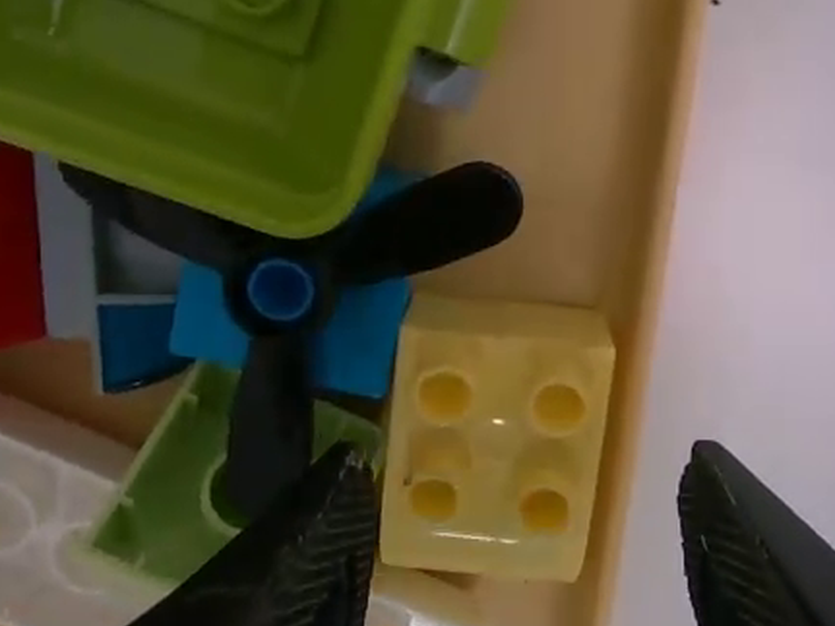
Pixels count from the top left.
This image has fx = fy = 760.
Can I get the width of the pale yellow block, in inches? 1.3 inches.
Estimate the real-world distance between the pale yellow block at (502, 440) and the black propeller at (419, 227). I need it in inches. 1.5 inches.
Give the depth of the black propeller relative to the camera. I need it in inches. 3.9 inches.
